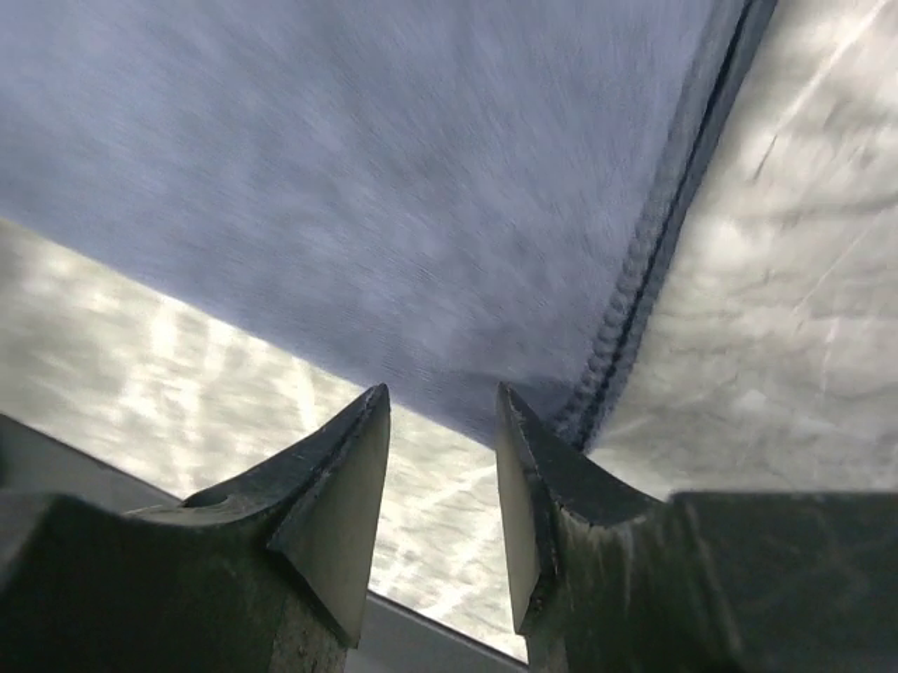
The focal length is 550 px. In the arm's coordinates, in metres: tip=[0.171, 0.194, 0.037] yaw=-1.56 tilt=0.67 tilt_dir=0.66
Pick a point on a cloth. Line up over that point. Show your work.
Cloth: pixel (431, 195)
Spot straight below the gripper: (477, 369)
Offset right in the picture ≈ -0.013 m
Offset up in the picture ≈ 0.051 m
Picture right, in the arm's axes = (cos(yaw), sin(yaw)) = (cos(-1.56), sin(-1.56)) = (0.011, -1.000)
Picture up, in the arm's axes = (-sin(yaw), cos(yaw)) = (1.000, 0.011)
Move = offset right × picture right + offset up × picture up = -0.013 × (0.011, -1.000) + 0.051 × (1.000, 0.011) = (0.051, 0.014) m
New position = tip + move = (0.171, 0.194) + (0.051, 0.014) = (0.222, 0.208) m
Distance to move = √(0.051² + 0.014²) = 0.053 m
Lined up to begin with (within 0.02 m)? 0.053 ≥ 0.02, so no
